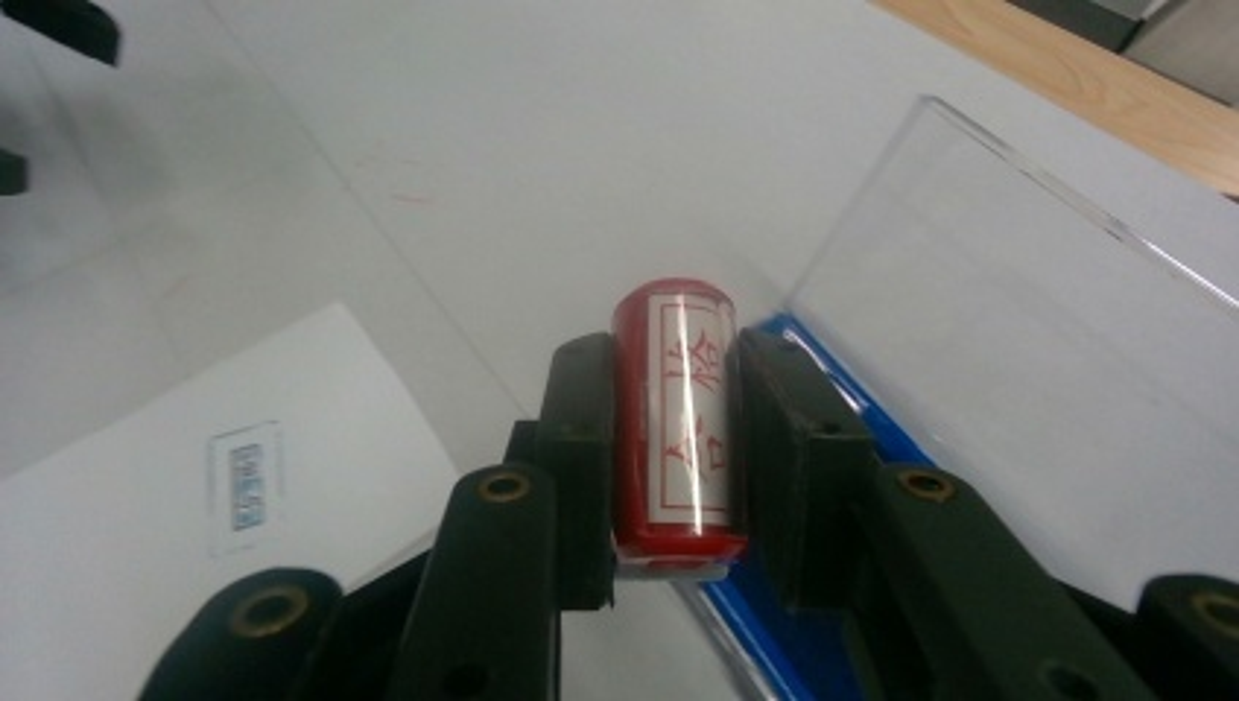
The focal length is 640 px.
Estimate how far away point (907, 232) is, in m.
0.207
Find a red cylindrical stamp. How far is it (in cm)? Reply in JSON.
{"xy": [676, 471], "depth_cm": 8.6}
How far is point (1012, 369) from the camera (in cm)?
23.2
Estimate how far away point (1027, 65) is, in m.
0.355
